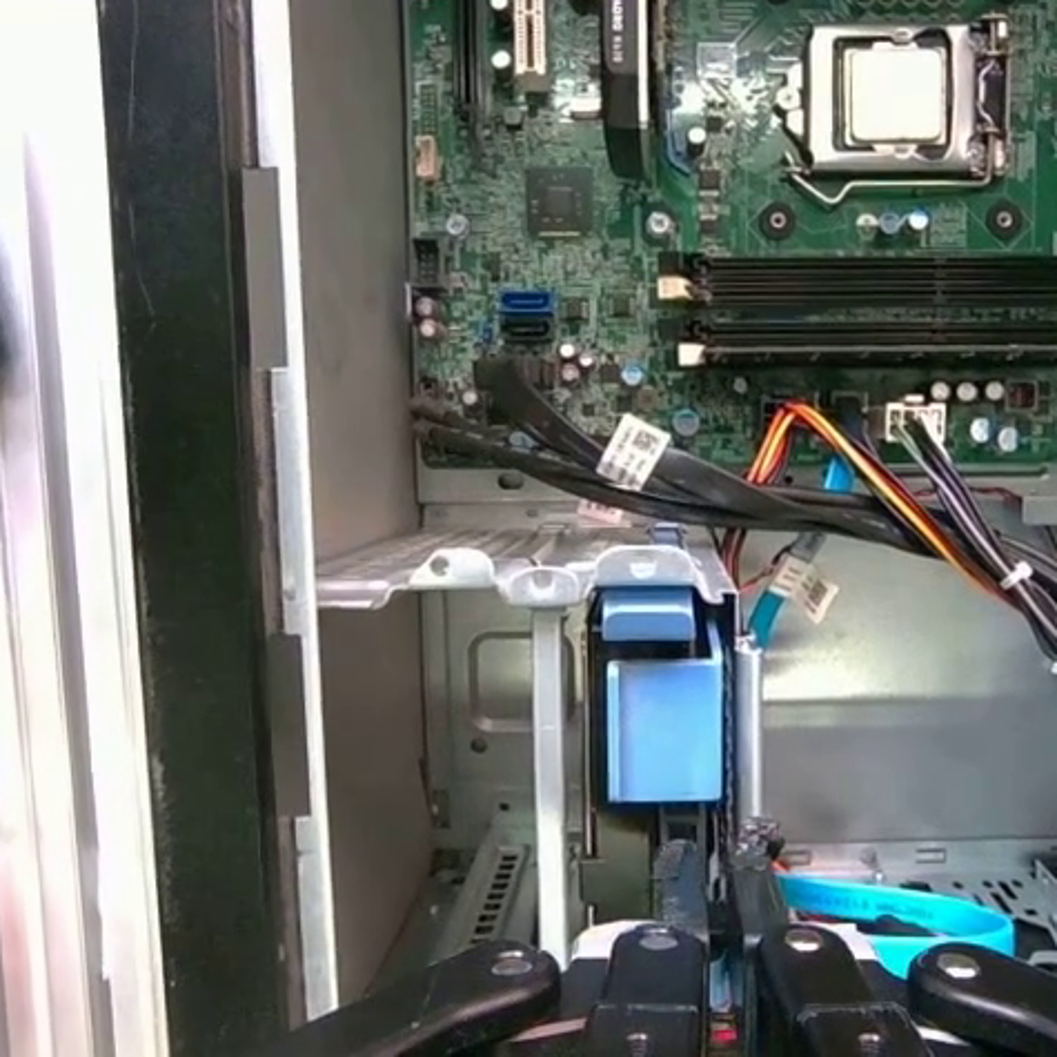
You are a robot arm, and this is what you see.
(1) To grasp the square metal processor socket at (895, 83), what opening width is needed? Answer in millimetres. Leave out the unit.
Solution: 33
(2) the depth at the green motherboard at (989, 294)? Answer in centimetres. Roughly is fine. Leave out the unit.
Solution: 29
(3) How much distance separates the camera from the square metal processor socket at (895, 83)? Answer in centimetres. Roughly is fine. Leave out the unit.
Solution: 28
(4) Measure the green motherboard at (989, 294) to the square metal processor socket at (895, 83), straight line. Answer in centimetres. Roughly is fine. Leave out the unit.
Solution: 7
